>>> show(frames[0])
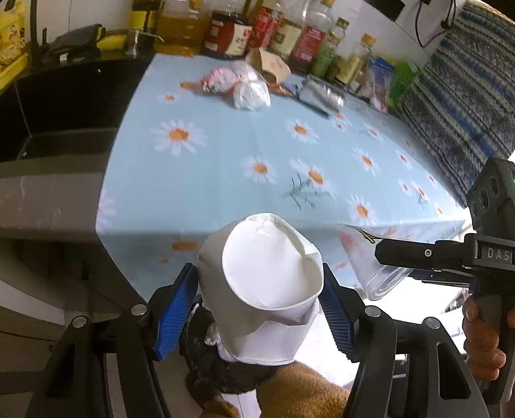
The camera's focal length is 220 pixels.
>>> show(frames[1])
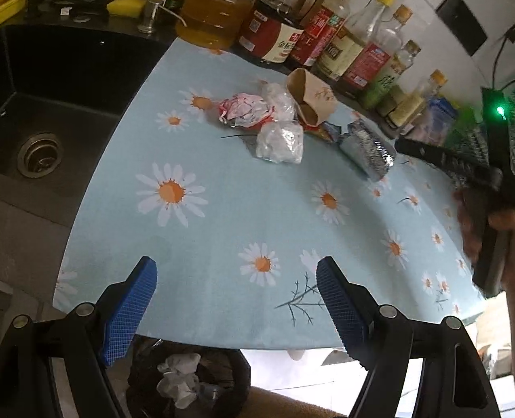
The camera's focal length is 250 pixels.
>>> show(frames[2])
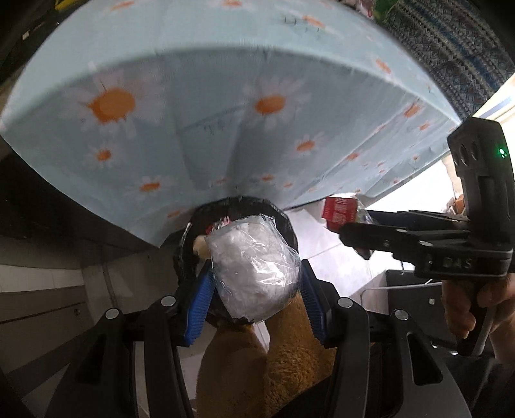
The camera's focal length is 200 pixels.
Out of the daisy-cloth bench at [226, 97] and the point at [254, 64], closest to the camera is the point at [254, 64].
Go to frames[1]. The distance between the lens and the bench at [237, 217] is twenty-three centimetres.
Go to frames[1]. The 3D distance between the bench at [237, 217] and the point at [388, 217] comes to twenty-five centimetres.
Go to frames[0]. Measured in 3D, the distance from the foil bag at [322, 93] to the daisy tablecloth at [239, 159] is twenty-four centimetres.
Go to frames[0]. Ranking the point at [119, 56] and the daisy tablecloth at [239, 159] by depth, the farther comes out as the point at [119, 56].
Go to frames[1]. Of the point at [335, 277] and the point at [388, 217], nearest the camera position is the point at [335, 277].
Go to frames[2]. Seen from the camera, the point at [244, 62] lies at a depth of eight centimetres.
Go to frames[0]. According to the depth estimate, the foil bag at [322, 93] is thirty-six centimetres from the camera.
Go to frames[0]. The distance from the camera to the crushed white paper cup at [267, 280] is nine centimetres.
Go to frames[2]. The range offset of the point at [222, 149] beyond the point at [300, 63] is nine centimetres.
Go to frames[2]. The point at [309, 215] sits one hundred seven centimetres from the camera.
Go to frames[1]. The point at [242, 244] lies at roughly twenty-two centimetres from the camera.
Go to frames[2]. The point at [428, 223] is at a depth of fourteen centimetres.
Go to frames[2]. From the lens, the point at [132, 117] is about nine centimetres away.
